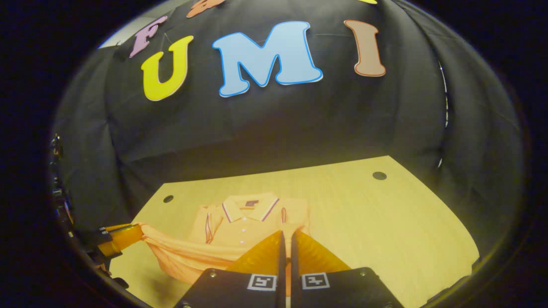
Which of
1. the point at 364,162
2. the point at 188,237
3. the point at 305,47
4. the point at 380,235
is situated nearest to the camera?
the point at 380,235

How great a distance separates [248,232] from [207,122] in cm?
43.8

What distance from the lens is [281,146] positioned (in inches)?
22.74

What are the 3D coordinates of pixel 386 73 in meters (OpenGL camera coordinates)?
(0.408, 0.365, -0.410)

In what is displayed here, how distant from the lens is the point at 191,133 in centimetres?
55.2

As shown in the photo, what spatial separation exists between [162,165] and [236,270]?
0.743 metres

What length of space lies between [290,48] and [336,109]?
0.955 ft

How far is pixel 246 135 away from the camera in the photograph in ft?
1.830

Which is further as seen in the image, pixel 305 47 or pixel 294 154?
pixel 294 154

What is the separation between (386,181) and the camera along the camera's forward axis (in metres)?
0.430

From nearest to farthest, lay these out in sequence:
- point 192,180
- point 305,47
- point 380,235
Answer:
point 380,235
point 305,47
point 192,180

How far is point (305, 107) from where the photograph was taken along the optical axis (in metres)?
0.506

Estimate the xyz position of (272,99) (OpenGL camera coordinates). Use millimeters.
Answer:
(-7, 206, -497)

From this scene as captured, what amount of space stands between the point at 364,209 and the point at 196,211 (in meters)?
0.516

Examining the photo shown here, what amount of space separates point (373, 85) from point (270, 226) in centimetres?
62.8

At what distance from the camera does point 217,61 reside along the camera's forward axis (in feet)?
1.450

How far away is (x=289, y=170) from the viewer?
618 millimetres

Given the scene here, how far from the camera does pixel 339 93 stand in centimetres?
47.7

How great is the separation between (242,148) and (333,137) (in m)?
0.341

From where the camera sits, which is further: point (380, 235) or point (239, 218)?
point (239, 218)

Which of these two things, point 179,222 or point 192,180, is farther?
point 192,180

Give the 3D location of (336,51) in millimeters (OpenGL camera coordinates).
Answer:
(196, 402, -395)

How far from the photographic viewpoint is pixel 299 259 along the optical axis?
0.273 ft
